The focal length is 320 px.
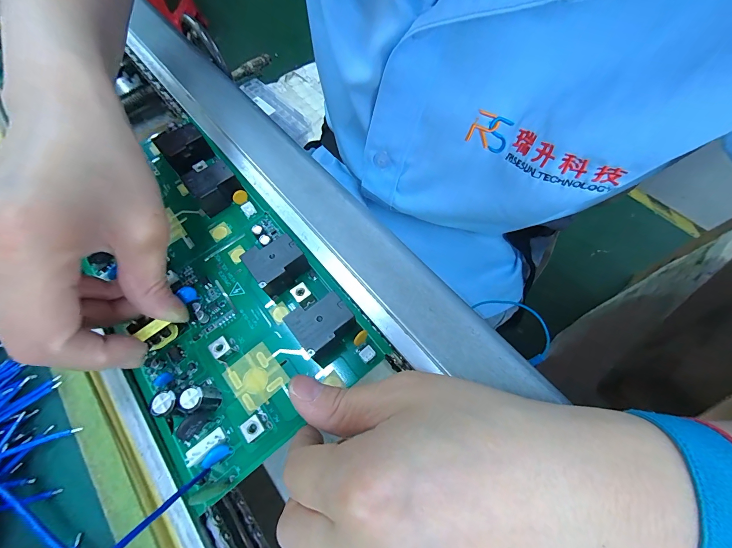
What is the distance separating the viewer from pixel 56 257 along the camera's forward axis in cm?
11.4

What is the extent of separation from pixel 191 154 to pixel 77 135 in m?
0.110

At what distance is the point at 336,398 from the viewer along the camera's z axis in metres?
0.138

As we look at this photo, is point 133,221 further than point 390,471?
Yes

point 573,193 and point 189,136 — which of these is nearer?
point 573,193

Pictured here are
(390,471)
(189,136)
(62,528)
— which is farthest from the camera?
(189,136)

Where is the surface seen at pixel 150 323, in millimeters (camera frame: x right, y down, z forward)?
(-116, 27, 171)

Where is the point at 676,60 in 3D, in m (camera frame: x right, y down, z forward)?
(0.114, -0.079, 0.117)

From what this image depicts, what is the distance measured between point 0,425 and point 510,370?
253 millimetres

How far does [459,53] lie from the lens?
15.8cm

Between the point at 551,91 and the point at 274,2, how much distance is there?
1351mm

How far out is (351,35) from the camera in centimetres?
17.0

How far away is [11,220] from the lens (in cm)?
10.9

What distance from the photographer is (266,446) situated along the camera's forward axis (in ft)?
0.537

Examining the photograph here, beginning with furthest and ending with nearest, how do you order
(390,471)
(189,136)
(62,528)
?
(189,136) → (62,528) → (390,471)

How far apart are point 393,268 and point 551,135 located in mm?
103

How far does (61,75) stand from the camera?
0.479 feet

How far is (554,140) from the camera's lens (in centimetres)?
15.1

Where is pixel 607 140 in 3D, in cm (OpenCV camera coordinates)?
(10.1, -5.6, 13.4)

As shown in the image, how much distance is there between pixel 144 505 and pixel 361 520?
0.116m

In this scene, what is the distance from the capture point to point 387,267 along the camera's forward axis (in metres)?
0.189

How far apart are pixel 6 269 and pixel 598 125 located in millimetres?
232

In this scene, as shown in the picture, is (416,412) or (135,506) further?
(135,506)
